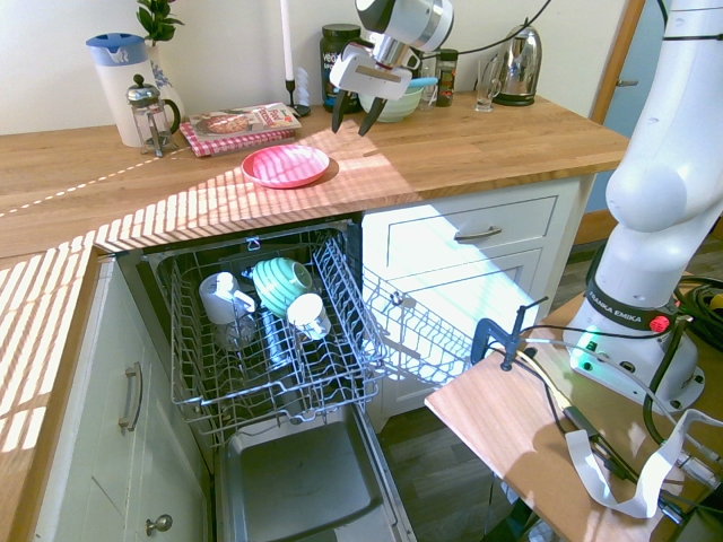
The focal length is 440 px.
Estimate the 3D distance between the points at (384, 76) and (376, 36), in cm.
8.9
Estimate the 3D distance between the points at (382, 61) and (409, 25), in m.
0.142
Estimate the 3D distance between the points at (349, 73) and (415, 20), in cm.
17.0
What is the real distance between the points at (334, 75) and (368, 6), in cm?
16.7
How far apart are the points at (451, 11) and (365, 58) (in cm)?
18.0
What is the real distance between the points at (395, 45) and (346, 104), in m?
0.149
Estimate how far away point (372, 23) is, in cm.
74.5
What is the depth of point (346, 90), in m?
0.907
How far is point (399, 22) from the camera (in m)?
0.748
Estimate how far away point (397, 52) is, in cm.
87.5
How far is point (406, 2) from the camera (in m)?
0.729
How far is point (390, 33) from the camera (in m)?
0.771
